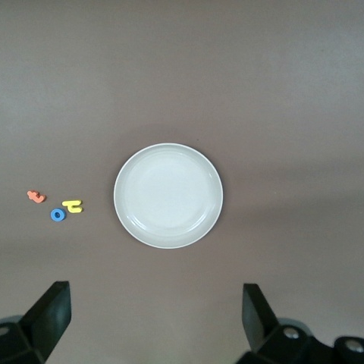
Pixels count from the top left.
Before I do anything, I need to know how wide the beige plate at column 168, row 195 is.
20.0cm
